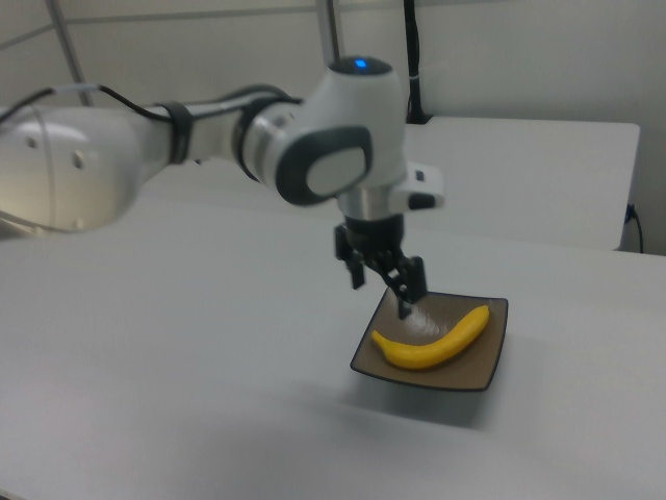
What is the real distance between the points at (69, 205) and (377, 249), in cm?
38.1
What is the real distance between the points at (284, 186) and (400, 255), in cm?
21.5
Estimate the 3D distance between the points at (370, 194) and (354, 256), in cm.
14.4
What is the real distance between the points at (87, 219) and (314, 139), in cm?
22.8
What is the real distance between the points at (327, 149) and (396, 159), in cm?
11.5
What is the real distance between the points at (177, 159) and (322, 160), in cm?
16.3
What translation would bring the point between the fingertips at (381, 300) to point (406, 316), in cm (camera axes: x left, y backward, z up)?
-3.0, 4.3, -1.7
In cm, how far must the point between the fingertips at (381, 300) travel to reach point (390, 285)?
7.5
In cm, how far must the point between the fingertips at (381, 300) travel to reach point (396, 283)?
7.5
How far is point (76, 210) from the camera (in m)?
0.505
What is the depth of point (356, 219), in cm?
76.2
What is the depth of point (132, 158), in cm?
53.7
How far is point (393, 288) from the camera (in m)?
0.811
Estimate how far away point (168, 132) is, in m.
0.649
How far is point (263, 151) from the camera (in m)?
0.641
